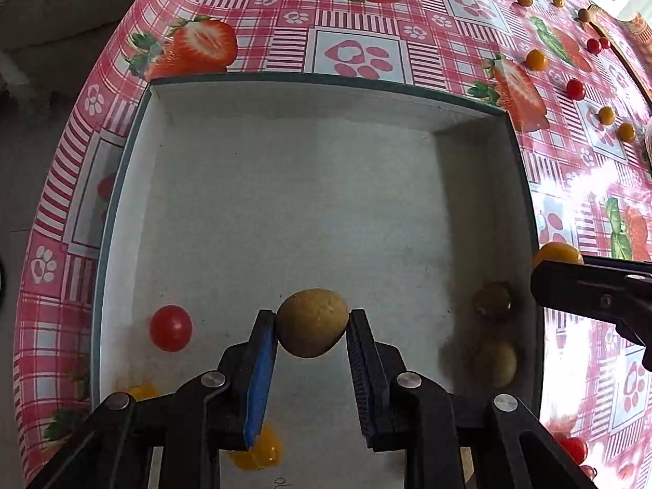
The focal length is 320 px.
Excluding the object nearer the right edge of the view, which one remains, the round tan fruit at pixel (313,318) or the red cherry tomato at pixel (172,326)?
the red cherry tomato
To push the red cherry tomato at pixel (172,326) toward the round tan fruit at pixel (313,318), should I put my hand on the left or right side of the red cherry tomato at pixel (172,326), as seen from the camera?
left
